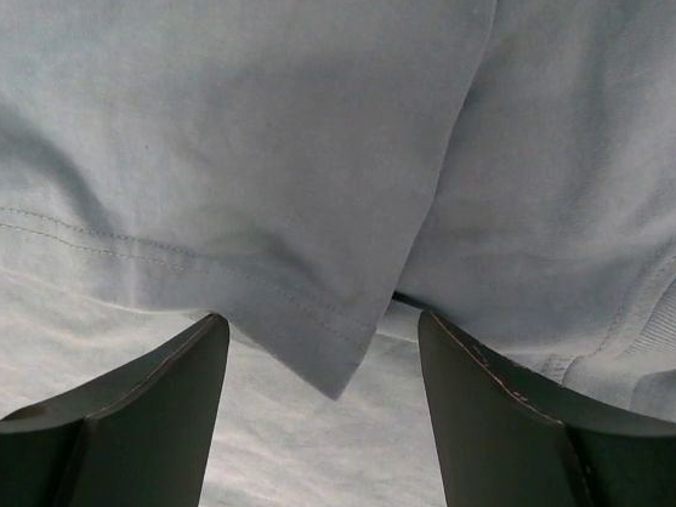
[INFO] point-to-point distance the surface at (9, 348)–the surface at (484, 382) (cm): 27
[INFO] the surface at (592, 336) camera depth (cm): 16
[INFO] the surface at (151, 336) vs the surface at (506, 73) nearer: surface at (506, 73)
